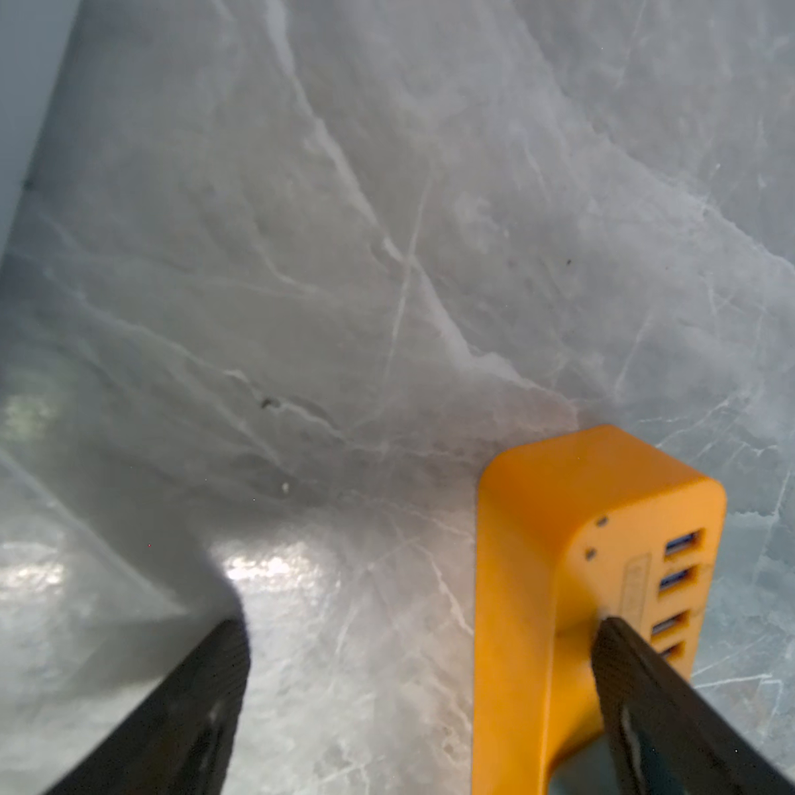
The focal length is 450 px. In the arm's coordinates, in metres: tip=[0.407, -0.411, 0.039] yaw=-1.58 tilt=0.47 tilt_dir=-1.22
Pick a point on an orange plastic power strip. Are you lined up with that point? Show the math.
Orange plastic power strip: pixel (532, 550)
Going straight down, the gripper lands at: (394, 587)
Gap right in the image ≈ 0.021 m
Gap up in the image ≈ 0.020 m
Image right, in the arm's axes = (cos(yaw), sin(yaw)) = (cos(-1.58), sin(-1.58)) = (-0.009, -1.000)
Image up, in the arm's axes = (-sin(yaw), cos(yaw)) = (1.000, -0.009)
Move = gap right * image right + gap up * image up = 0.021 * (-0.009, -1.000) + 0.020 * (1.000, -0.009) = (0.020, -0.021) m
New position = tip + move = (0.407, -0.411) + (0.020, -0.021) = (0.427, -0.432) m
Length of the move = sqrt(0.020^2 + (-0.021)^2) = 0.029 m
Lined up (within 0.02 m)? 0.029 >= 0.02, so no
